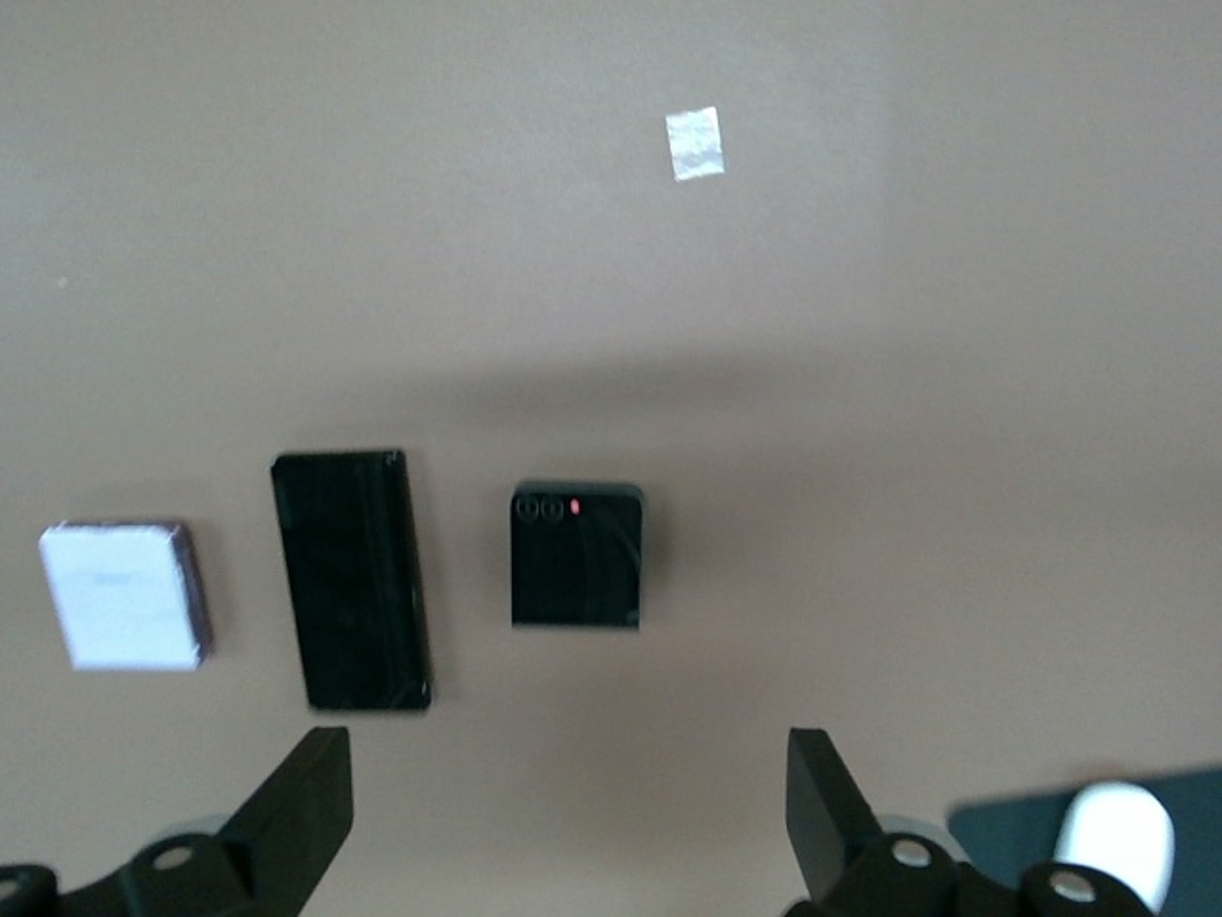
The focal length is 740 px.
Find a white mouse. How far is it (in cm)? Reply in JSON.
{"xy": [1117, 833], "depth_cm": 44.6}
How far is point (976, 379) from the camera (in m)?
0.386
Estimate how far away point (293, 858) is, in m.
0.124
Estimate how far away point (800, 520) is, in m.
0.410
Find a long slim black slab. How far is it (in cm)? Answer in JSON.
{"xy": [350, 577], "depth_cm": 41.2}
